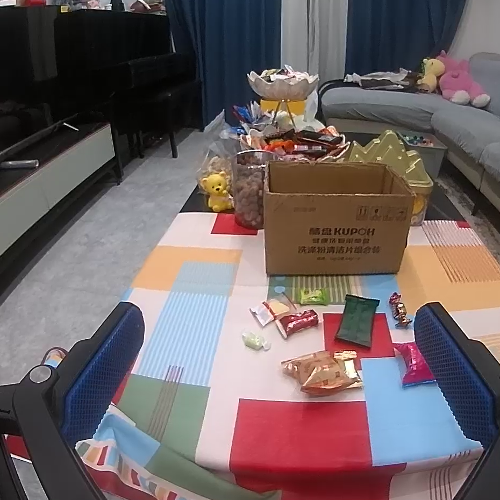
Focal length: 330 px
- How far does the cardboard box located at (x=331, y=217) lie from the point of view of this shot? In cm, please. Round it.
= 49
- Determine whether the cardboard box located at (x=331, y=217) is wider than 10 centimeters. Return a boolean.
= true
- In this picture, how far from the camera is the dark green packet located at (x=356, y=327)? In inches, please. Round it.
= 17
